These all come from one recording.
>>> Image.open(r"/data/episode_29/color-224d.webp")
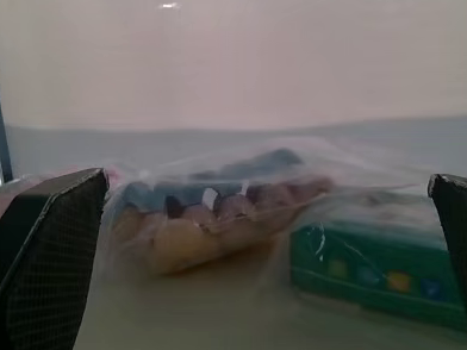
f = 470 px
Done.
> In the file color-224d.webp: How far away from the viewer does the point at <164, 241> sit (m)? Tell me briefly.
Roughly 0.466 m.
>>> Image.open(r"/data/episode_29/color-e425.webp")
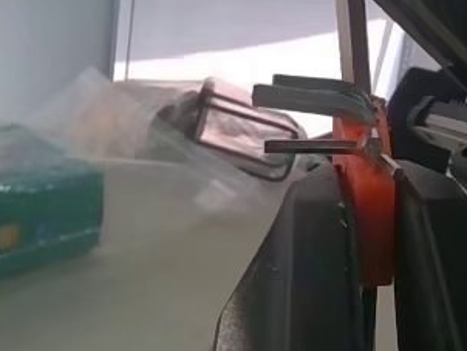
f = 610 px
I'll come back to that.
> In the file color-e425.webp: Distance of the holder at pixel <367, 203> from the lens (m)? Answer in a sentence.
The camera is 0.087 m from the holder at pixel <367, 203>.
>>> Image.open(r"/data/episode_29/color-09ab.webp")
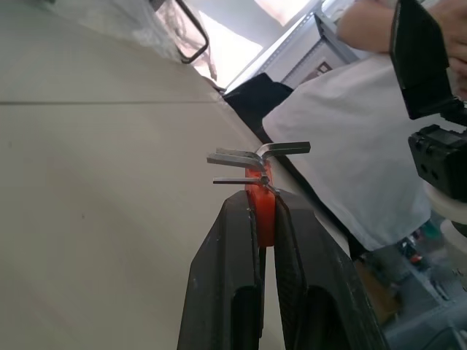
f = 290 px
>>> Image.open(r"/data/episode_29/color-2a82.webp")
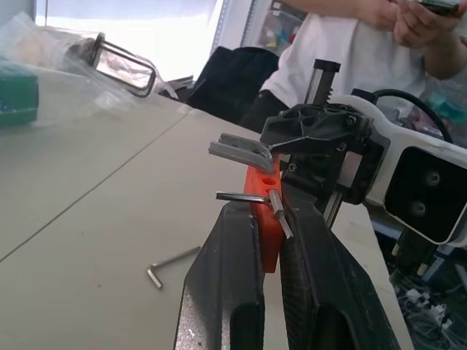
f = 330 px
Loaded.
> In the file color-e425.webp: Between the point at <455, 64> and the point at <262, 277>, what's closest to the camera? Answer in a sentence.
That's the point at <262, 277>.
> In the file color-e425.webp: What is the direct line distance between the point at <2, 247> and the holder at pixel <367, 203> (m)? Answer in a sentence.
They're about 0.402 m apart.
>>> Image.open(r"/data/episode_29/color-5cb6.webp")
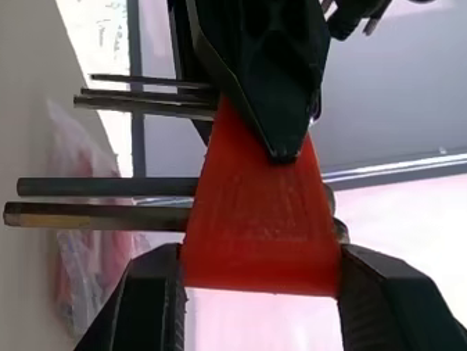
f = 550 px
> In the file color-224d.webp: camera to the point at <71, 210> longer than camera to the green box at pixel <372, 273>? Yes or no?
No.
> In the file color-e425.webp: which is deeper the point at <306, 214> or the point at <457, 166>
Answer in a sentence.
I think the point at <457, 166>.
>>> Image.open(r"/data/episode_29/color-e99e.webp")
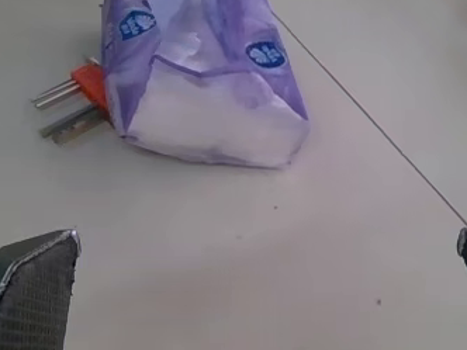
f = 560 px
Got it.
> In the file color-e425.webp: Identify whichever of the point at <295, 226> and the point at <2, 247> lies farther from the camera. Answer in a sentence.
It would be the point at <2, 247>.
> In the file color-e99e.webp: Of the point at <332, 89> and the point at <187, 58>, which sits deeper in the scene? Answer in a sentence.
The farther one is the point at <332, 89>.
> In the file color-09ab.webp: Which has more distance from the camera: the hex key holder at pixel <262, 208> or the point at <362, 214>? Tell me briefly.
The point at <362, 214>, by depth.
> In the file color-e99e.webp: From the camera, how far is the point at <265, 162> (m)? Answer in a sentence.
It's about 0.298 m away.
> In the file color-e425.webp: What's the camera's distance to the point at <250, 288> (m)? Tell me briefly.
Roughly 0.070 m from the viewpoint.
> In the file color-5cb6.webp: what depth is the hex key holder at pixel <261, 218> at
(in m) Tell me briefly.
Depth: 0.099 m.
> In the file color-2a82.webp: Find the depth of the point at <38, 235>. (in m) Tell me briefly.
Roughly 0.289 m.
